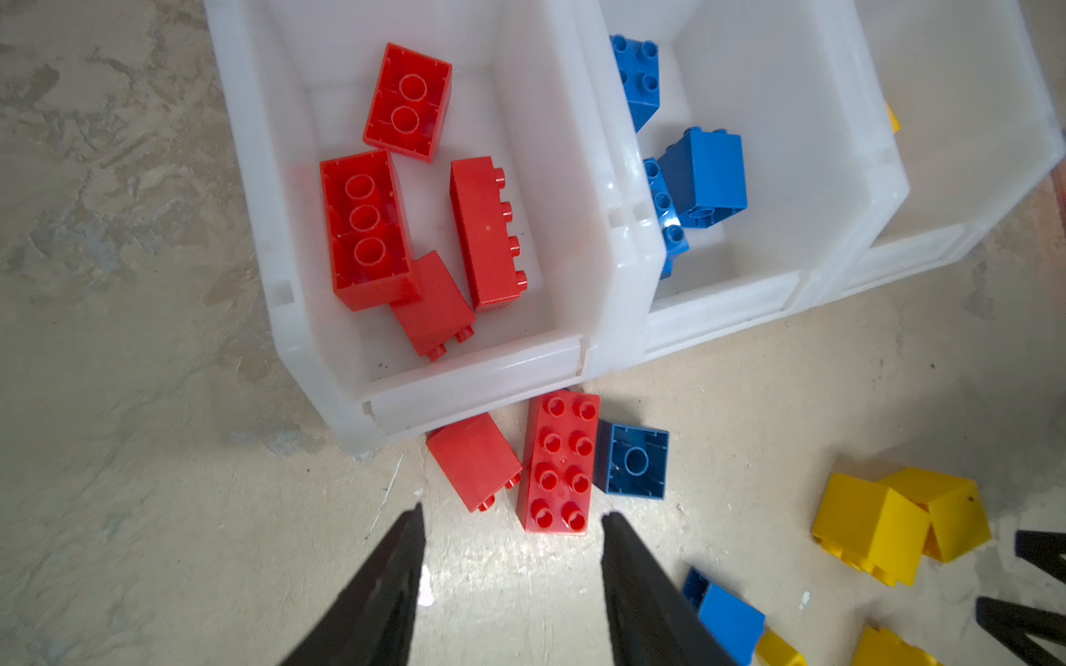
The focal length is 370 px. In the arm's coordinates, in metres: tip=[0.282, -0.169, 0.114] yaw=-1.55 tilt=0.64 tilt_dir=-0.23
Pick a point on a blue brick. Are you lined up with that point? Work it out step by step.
Blue brick: at (630, 449)
Going straight down, the gripper lands at: (478, 466)
Offset right in the image ≈ 0.076 m
Offset up in the image ≈ 0.005 m
Image right, in the arm's axes = (cos(yaw), sin(yaw)) = (cos(-1.55), sin(-1.55)) = (0.021, -1.000)
Image up, in the arm's axes = (-sin(yaw), cos(yaw)) = (1.000, 0.021)
Move = offset right * image right + offset up * image up = 0.076 * (0.021, -1.000) + 0.005 * (1.000, 0.021) = (0.007, -0.076) m
New position = tip + move = (0.282, -0.169) + (0.007, -0.076) = (0.289, -0.245) m
Distance to move = sqrt(0.007^2 + (-0.076)^2) = 0.076 m
Lined up (within 0.02 m)? 0.076 >= 0.02, so no
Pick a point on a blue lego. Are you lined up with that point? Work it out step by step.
Blue lego: at (701, 165)
Going straight down, the gripper lands at: (478, 466)
Offset right in the image ≈ 0.113 m
Offset up in the image ≈ 0.142 m
Image right, in the arm's axes = (cos(yaw), sin(yaw)) = (cos(-1.55), sin(-1.55)) = (0.021, -1.000)
Image up, in the arm's axes = (-sin(yaw), cos(yaw)) = (1.000, 0.021)
Move = offset right * image right + offset up * image up = 0.113 * (0.021, -1.000) + 0.142 * (1.000, 0.021) = (0.144, -0.110) m
New position = tip + move = (0.282, -0.169) + (0.144, -0.110) = (0.426, -0.279) m
Distance to move = sqrt(0.144^2 + (-0.110)^2) = 0.181 m
Lined up (within 0.02 m)? 0.181 >= 0.02, so no
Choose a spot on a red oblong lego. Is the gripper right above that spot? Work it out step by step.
Red oblong lego: at (497, 283)
Going straight down, the gripper lands at: (478, 466)
Offset right in the image ≈ 0.006 m
Offset up in the image ≈ 0.078 m
Image right, in the arm's axes = (cos(yaw), sin(yaw)) = (cos(-1.55), sin(-1.55)) = (0.021, -1.000)
Image up, in the arm's axes = (-sin(yaw), cos(yaw)) = (1.000, 0.021)
Move = offset right * image right + offset up * image up = 0.006 * (0.021, -1.000) + 0.078 * (1.000, 0.021) = (0.078, -0.004) m
New position = tip + move = (0.282, -0.169) + (0.078, -0.004) = (0.360, -0.173) m
Distance to move = sqrt(0.078^2 + (-0.004)^2) = 0.078 m
Lined up (within 0.02 m)? 0.078 >= 0.02, so no
